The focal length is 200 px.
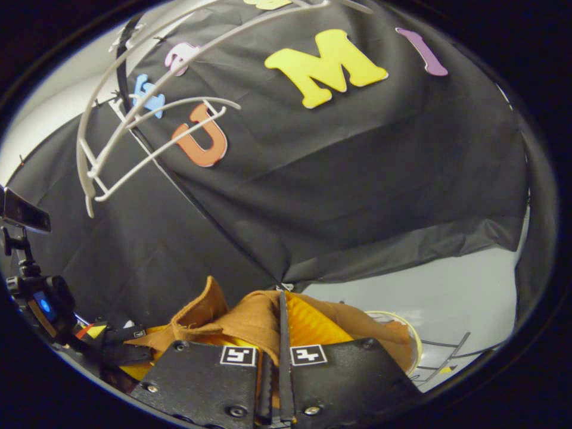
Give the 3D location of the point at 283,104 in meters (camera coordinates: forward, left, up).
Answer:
(0.587, 0.003, 0.453)

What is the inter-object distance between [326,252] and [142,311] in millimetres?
1271

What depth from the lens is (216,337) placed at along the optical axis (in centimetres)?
7.6

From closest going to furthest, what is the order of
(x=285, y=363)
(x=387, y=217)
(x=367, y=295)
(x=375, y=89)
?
(x=285, y=363) → (x=375, y=89) → (x=387, y=217) → (x=367, y=295)

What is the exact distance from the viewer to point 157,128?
73.2 centimetres

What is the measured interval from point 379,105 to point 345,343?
28.86 inches

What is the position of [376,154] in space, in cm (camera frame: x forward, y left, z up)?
(64.8, -35.1, 26.2)

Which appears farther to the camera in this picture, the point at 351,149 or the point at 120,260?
the point at 120,260

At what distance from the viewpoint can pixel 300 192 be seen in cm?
84.0

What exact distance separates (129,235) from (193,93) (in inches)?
33.44

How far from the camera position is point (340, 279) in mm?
1273

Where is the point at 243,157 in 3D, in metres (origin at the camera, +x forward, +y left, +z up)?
(0.769, 0.179, 0.280)

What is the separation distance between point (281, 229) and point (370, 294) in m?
0.75

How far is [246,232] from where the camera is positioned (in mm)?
1060

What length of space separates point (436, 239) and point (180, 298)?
1609mm

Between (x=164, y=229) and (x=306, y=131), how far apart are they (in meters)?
0.78

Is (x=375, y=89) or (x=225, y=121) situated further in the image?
(x=225, y=121)

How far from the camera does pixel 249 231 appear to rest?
105.9 centimetres

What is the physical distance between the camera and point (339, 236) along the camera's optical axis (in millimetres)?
1034

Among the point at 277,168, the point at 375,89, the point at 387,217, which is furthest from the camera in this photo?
the point at 387,217

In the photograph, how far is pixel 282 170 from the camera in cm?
77.9

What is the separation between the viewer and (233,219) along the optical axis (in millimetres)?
1023

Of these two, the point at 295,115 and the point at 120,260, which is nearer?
the point at 295,115
